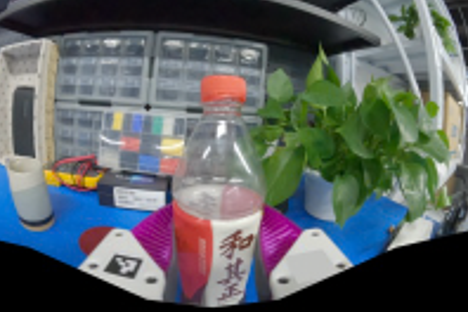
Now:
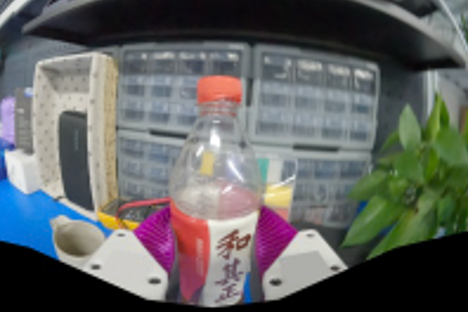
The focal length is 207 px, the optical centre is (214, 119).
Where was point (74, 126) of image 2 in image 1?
[25, 97]
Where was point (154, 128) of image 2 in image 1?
[82, 99]
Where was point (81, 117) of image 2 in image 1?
[30, 89]
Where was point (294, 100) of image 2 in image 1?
[186, 73]
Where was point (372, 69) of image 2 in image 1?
[259, 48]
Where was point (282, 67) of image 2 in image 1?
[178, 48]
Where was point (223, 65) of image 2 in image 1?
[134, 48]
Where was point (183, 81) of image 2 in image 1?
[104, 61]
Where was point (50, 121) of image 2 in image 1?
[5, 100]
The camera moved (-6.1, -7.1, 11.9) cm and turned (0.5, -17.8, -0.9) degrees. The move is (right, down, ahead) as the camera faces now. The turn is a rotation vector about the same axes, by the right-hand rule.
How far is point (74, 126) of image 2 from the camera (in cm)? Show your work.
Match in image 1: (25, 97)
Lens distortion: too large to triangulate
Depth by eye ≈ 34.3 cm
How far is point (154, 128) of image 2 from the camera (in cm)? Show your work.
Match in image 1: (82, 99)
Lens distortion: too large to triangulate
Depth by eye ≈ 41.3 cm
